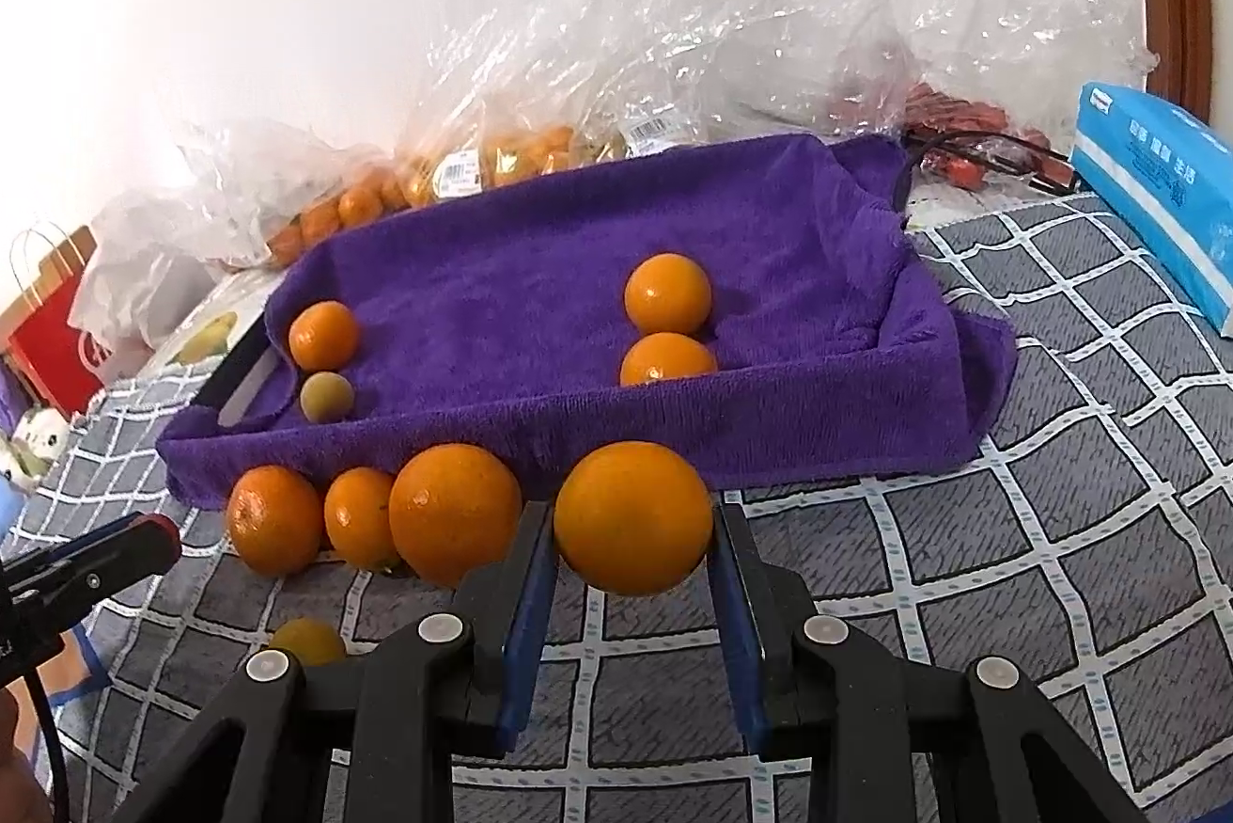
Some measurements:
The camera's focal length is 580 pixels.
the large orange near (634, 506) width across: 3.1 centimetres
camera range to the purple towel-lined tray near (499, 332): 26.7 centimetres
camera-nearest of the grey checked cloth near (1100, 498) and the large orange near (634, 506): the large orange
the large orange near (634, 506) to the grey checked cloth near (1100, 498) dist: 13.7 centimetres
